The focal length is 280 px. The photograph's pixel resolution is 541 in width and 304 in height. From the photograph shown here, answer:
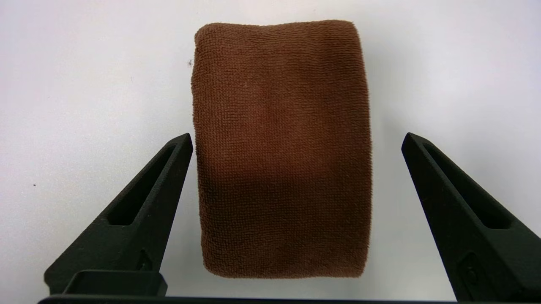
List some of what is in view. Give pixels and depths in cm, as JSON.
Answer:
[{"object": "dark brown folded towel", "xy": [280, 106], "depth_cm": 12.5}]

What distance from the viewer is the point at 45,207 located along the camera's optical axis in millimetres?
162

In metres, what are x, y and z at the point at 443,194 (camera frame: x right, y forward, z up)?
(0.055, 0.087, -0.013)

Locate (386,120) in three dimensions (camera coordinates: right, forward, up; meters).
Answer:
(0.076, 0.182, 0.022)

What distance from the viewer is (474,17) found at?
0.631 ft

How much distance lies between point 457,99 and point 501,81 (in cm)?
3.7

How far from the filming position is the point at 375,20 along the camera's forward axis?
0.613 feet

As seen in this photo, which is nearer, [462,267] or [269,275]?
[462,267]

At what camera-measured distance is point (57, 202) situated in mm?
163

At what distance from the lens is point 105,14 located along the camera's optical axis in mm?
174

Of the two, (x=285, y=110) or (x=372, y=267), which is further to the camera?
(x=372, y=267)

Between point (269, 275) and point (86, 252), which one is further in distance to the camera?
point (269, 275)

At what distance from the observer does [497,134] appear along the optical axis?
18.6 cm

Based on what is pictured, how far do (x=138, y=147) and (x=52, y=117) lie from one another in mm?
56

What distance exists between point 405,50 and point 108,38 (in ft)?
0.642

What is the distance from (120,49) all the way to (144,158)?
72 millimetres

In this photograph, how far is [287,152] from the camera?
0.123 metres

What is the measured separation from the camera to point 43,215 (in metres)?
0.162
